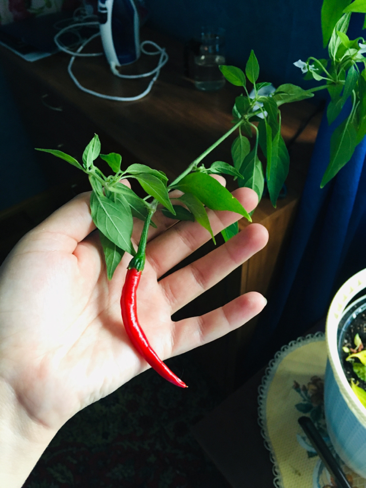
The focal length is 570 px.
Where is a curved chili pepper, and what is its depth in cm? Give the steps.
Pixel: (132, 314)
Endpoints: (148, 216), (165, 379)
Size in pixels = sqrt((165 - 148)^2 + (379 - 216)^2) = 164 px
True size ≈ 8.9 cm
Distance from the camera = focal length * true size / size in pixels = 570 * 8.9 / 164 = 30.9 cm
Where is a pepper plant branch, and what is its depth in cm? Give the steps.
Pixel: (205, 154)
Endpoints: (168, 187), (242, 120)
Size in pixels = sqrt((242 - 168)^2 + (187 - 120)^2) = 100 px
True size ≈ 5.4 cm
Distance from the camera = focal length * true size / size in pixels = 570 * 5.4 / 100 = 30.8 cm
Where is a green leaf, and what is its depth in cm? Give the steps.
Pixel: (211, 193)
Endpoints: (182, 178), (251, 219)
Size in pixels = sqrt((251 - 182)^2 + (219 - 178)^2) = 80 px
True size ≈ 4.0 cm
Distance from the camera = focal length * true size / size in pixels = 570 * 4.0 / 80 = 28.5 cm
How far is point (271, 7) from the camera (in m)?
0.43
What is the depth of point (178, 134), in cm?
42.7
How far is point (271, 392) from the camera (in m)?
0.37
